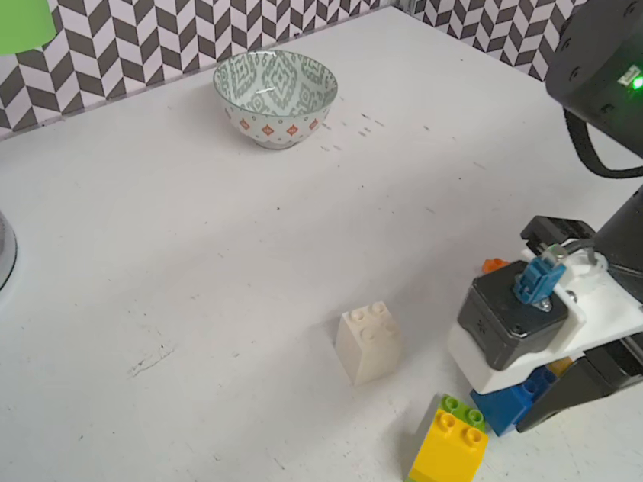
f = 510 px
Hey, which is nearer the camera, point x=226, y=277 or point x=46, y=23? point x=46, y=23
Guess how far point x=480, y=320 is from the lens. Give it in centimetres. 22
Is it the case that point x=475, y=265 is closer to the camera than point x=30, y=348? no
